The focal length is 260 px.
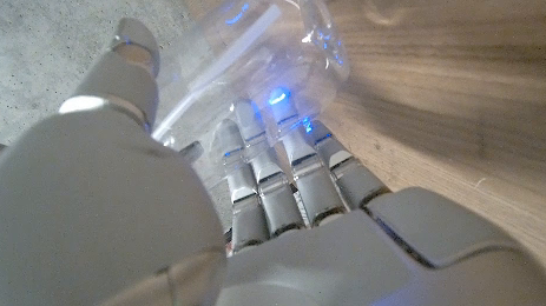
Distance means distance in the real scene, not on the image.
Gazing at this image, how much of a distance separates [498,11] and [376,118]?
0.362ft

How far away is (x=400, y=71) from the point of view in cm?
15.3

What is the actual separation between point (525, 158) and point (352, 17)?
113mm

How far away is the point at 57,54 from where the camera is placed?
2.239 feet

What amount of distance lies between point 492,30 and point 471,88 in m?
0.027

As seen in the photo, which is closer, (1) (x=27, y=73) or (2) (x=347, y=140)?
(2) (x=347, y=140)

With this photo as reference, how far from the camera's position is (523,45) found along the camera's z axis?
92 mm

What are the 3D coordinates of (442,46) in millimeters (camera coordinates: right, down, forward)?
(77, -44, 120)

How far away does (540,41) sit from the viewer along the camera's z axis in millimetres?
87

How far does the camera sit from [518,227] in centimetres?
13.5

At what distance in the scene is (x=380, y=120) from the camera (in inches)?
7.84

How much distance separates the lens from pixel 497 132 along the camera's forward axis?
11.8cm

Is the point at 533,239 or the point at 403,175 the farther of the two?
the point at 403,175

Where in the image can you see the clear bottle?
(262,32)

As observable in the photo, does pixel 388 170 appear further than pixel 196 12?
No

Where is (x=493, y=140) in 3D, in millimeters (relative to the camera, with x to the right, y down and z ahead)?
(104, -5, 122)

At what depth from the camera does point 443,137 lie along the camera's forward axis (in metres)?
0.149

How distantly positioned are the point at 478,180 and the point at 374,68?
0.086 meters
